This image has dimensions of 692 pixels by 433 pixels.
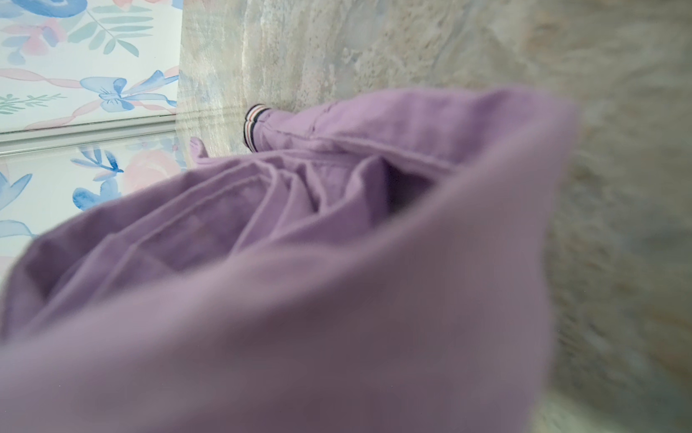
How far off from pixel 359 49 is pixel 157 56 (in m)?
0.445

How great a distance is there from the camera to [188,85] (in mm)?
367

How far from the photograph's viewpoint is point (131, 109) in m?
0.539

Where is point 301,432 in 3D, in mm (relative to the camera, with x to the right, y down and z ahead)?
(-10, 45, 62)

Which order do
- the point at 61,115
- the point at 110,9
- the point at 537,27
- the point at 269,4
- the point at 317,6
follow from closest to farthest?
the point at 537,27 < the point at 317,6 < the point at 269,4 < the point at 110,9 < the point at 61,115

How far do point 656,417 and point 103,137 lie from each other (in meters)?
0.777

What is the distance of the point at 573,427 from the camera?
0.236 ft

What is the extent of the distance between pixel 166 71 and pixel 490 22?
532mm

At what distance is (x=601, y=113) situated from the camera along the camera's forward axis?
5.5 cm

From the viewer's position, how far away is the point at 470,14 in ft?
0.226

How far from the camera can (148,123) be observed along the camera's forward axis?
597 millimetres

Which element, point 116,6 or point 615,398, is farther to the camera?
point 116,6

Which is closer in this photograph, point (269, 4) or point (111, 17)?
point (269, 4)

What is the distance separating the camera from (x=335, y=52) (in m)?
0.112

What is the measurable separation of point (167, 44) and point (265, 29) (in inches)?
13.11

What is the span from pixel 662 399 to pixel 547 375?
0.020m

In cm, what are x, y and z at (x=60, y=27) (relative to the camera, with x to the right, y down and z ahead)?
(-32.5, -20.0, 30.5)

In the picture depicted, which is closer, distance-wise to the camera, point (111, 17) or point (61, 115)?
point (111, 17)

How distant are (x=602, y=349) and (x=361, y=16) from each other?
4.25 inches

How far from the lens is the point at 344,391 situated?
0.215 feet

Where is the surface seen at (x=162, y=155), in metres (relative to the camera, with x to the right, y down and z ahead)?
(-0.426, -0.130, 0.633)

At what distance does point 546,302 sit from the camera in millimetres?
69

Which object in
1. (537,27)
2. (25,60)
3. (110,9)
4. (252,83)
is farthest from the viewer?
(25,60)
